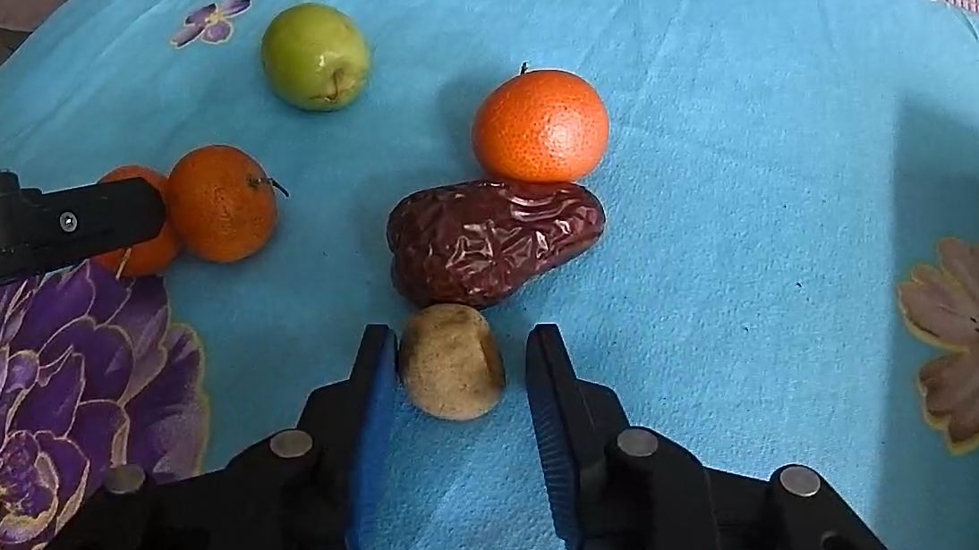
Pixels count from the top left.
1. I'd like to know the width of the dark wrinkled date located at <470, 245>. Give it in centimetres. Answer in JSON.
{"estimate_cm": 2.9}
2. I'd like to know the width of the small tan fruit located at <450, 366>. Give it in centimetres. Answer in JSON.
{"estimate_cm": 2.1}
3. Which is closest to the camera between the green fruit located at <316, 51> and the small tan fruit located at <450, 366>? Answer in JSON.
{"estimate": "small tan fruit"}
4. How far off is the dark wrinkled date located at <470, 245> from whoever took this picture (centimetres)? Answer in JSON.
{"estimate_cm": 12.4}
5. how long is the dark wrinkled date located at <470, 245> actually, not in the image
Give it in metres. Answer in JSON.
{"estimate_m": 0.053}
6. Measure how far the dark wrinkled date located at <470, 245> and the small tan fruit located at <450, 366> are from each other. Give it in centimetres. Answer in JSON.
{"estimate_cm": 2.8}
